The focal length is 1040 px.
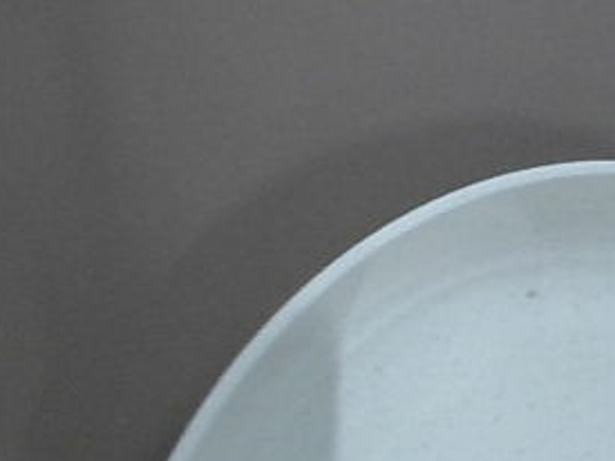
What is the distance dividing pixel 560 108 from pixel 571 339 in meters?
0.05

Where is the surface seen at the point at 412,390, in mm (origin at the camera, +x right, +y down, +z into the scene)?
(22, 32, 216)

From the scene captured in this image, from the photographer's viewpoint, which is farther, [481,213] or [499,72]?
[499,72]

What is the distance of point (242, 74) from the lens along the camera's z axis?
222 mm

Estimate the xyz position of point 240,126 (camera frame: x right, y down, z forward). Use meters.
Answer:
(-0.014, -0.022, 0.221)

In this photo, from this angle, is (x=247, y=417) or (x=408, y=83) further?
(x=408, y=83)

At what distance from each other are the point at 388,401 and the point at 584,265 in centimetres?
5.1

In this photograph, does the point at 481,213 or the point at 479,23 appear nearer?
the point at 481,213

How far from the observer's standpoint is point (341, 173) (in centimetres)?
22.5

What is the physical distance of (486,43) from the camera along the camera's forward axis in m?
0.23

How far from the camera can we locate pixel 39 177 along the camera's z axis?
0.698ft

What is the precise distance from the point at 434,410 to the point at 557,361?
0.03m

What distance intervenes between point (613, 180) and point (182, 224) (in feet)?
0.29

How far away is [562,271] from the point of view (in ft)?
0.72

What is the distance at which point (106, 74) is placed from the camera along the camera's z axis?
21.6 cm

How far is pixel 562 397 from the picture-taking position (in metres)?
0.22

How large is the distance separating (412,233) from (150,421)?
63 mm

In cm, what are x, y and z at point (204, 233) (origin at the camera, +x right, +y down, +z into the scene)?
(-2.1, 0.0, 21.8)

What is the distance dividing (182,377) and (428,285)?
0.05 m

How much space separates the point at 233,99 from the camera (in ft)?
0.72

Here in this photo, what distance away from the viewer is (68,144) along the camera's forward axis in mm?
214
